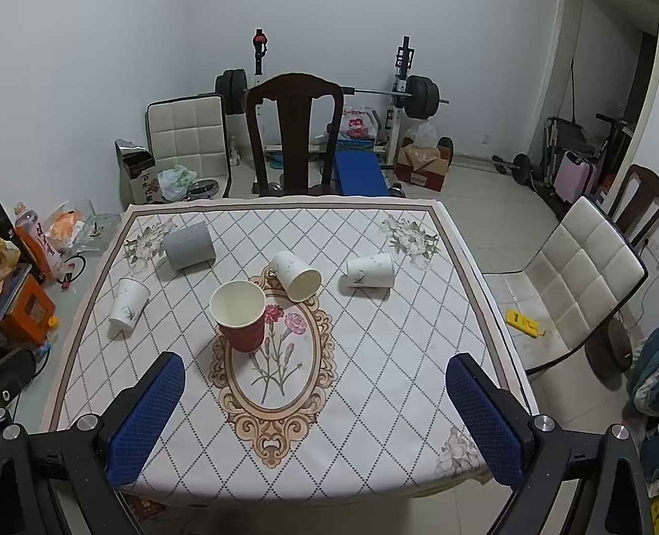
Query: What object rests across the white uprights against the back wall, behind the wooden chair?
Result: It is a barbell fitted with dark weight plates.
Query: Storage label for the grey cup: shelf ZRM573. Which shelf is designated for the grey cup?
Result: The grey cup is designated for shelf ZRM573.
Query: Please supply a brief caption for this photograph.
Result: Robot grippers above a patterned dining table
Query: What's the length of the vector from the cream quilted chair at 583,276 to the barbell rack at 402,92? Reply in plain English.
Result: Estimated: 1.69 m.
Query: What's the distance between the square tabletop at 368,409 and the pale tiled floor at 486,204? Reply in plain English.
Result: 2.25 m
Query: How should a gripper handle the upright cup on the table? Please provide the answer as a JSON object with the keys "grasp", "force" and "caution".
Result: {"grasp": "close the jaws around the sides of the cup", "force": "gentle", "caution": "avoid crushing the thin wall and keep the cup level in case it holds anything"}
